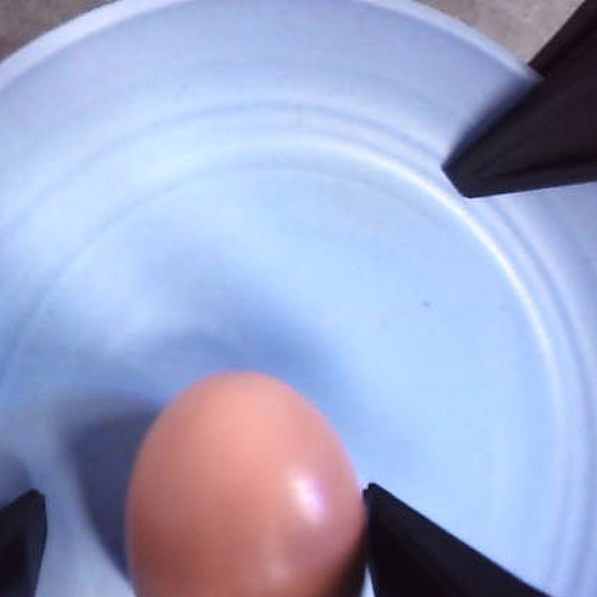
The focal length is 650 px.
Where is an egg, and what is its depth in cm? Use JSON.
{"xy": [239, 537], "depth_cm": 10.2}
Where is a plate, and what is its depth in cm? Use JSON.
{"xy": [239, 217], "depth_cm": 15.5}
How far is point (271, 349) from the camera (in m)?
0.160
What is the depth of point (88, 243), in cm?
14.1
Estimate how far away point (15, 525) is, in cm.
10.7
